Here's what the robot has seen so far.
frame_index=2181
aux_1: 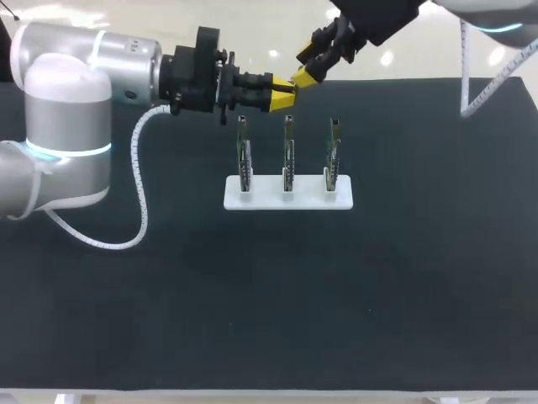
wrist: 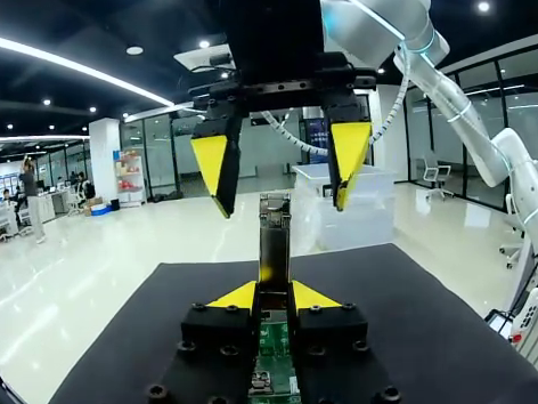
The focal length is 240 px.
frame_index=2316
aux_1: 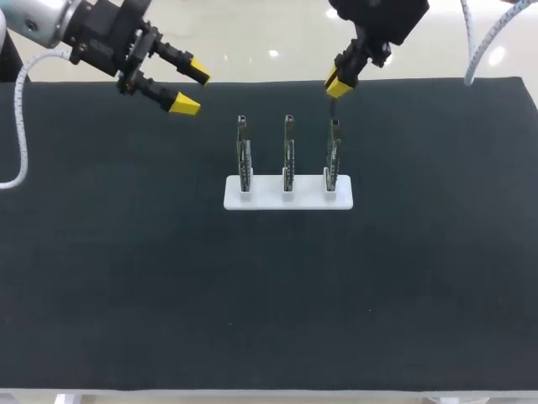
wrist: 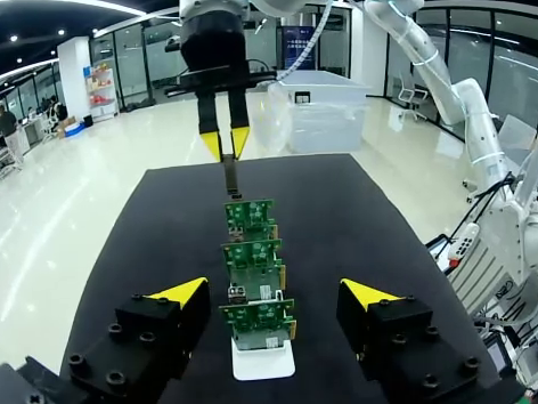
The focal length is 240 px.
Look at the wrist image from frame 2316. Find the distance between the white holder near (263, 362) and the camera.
0.27 m.
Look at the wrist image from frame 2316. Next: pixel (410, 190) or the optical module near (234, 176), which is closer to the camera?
The optical module near (234, 176).
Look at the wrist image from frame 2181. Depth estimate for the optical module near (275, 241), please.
0.12 m.
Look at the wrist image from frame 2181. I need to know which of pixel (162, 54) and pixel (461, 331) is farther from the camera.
Pixel (162, 54).
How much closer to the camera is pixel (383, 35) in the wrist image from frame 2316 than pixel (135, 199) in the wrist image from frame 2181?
1.44 m.
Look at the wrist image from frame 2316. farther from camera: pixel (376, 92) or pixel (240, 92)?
Pixel (376, 92).
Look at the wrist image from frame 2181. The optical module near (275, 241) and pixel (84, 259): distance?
3.47 m.
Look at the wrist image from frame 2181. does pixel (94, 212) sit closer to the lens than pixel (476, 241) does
No.
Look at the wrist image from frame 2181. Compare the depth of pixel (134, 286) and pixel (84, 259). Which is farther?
Pixel (84, 259).
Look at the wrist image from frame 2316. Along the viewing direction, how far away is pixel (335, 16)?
4.16 m.
